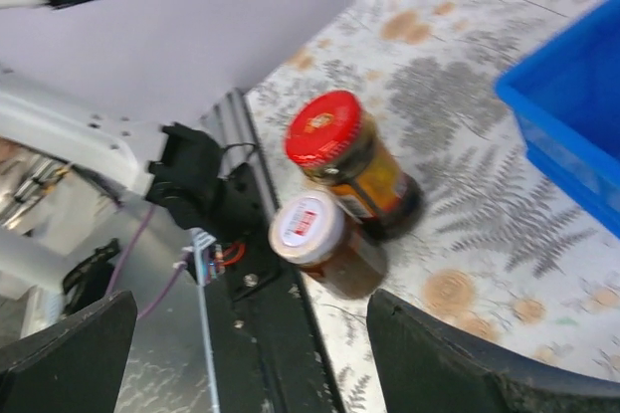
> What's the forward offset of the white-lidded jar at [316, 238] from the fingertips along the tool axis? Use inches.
Something like 5.1 in.
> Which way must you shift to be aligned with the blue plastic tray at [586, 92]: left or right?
Right, no doubt.
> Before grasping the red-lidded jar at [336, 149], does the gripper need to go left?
No
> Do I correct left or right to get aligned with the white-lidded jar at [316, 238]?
The answer is right.
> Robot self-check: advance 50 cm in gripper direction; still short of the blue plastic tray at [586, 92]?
No
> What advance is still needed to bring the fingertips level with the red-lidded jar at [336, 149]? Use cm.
Around 16.1 cm to go.
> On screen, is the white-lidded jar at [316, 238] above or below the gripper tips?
The white-lidded jar at [316, 238] appears above the gripper tips in the picture.
